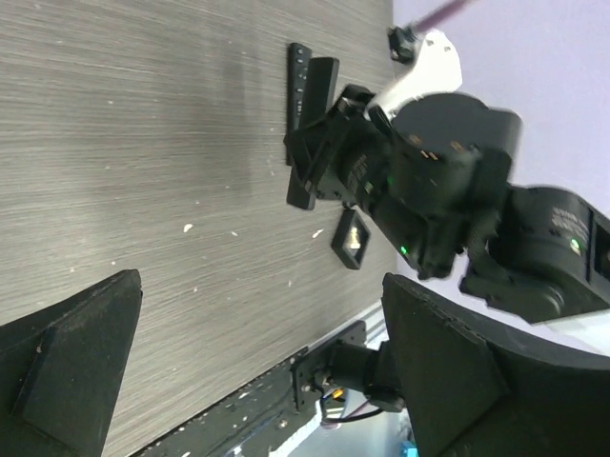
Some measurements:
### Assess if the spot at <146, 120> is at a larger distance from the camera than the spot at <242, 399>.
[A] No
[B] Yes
[A] No

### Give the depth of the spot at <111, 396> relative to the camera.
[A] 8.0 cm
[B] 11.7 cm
[B] 11.7 cm

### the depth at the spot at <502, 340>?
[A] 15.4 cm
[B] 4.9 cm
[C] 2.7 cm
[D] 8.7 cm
[D] 8.7 cm

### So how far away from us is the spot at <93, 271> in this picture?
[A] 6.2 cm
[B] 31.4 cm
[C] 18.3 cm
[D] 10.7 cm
[B] 31.4 cm

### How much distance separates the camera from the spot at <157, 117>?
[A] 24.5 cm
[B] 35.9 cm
[B] 35.9 cm

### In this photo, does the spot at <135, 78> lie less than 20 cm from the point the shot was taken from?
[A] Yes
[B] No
[B] No

